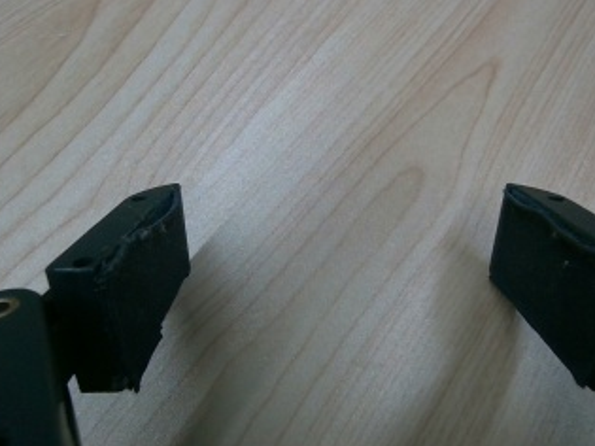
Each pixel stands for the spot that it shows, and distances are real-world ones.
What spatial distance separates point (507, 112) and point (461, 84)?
1.6cm

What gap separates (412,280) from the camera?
0.329ft

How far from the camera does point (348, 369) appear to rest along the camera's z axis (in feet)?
0.303

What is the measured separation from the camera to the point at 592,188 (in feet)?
0.360

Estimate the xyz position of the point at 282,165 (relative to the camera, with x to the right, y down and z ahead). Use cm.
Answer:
(-0.4, -1.6, 11.5)

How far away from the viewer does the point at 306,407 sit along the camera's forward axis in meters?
0.089

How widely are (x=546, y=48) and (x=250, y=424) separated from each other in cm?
14.4

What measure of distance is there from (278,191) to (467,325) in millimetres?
58

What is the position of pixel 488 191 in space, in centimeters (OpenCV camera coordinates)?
(5.2, -0.9, 11.0)

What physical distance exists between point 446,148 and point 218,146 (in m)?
0.066

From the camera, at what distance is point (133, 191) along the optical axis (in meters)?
0.113

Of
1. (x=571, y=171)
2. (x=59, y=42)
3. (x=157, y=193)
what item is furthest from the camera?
(x=59, y=42)

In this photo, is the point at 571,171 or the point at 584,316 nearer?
the point at 584,316

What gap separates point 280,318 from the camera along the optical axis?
0.097m

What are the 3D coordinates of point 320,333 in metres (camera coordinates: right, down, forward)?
(0.005, 0.026, 0.096)

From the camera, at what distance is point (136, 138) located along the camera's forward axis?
12.0cm

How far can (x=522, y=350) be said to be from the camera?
9.3 centimetres

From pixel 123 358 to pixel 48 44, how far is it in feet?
0.395

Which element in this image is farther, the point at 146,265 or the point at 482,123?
the point at 482,123

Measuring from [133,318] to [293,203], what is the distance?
0.176ft

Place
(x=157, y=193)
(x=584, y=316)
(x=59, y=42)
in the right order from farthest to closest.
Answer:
(x=59, y=42) > (x=157, y=193) > (x=584, y=316)

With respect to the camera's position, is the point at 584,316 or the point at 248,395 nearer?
the point at 584,316

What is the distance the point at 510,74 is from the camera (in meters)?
0.127
